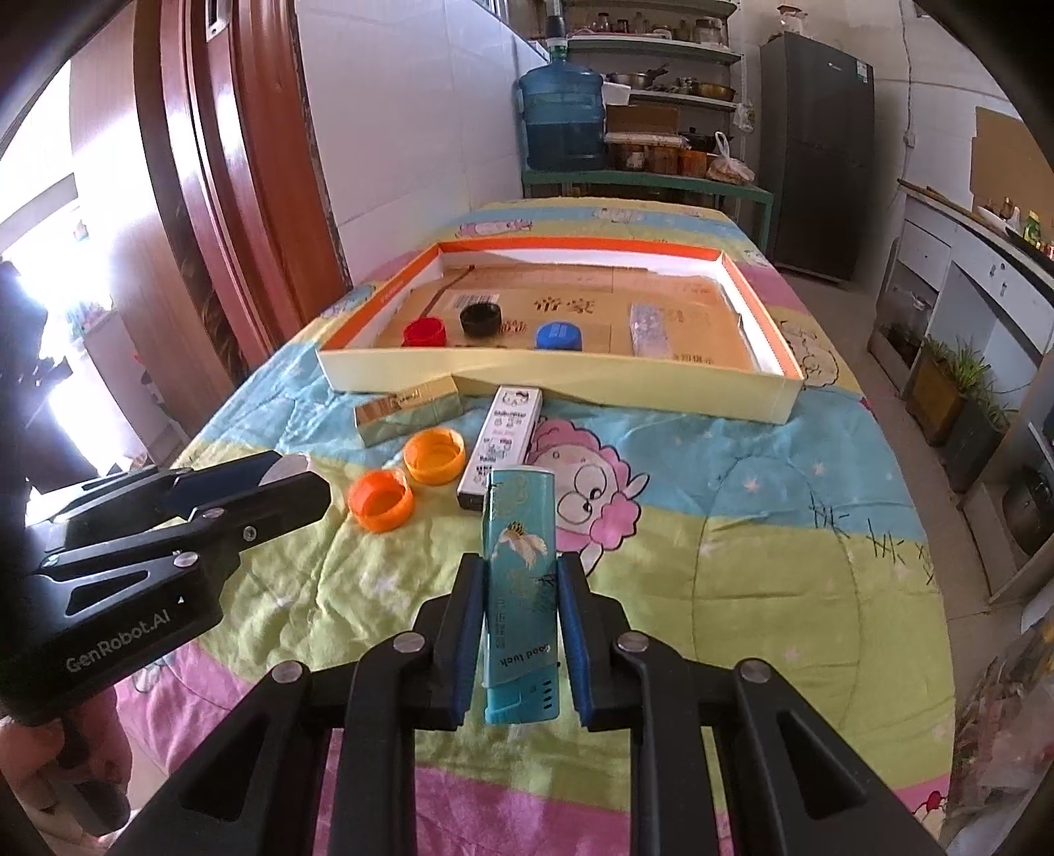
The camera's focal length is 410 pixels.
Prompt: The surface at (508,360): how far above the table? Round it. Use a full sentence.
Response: Measured up from the table, the surface at (508,360) is at 1 in.

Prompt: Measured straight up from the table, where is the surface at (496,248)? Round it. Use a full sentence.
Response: Relative to the table, the height of the surface at (496,248) is 1 in.

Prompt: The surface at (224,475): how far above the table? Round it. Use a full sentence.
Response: The surface at (224,475) is 2 in above the table.

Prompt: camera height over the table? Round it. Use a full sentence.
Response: The lens's height over the table is 6 in.

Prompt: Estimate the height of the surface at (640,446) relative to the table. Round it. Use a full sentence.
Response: Relative to the table, the height of the surface at (640,446) is 0 in.

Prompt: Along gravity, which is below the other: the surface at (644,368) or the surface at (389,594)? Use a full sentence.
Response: Of the surface at (644,368) and the surface at (389,594), the surface at (389,594) is lower.

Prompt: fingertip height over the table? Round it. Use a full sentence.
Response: To bring its tips level with the table, the hand must descend 1 in.

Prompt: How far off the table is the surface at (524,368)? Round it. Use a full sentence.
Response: Relative to the table, the height of the surface at (524,368) is 1 in.

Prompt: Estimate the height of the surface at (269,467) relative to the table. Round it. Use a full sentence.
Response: Measured up from the table, the surface at (269,467) is at 2 in.

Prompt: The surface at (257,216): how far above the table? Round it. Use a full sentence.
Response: The surface at (257,216) is 5 in above the table.

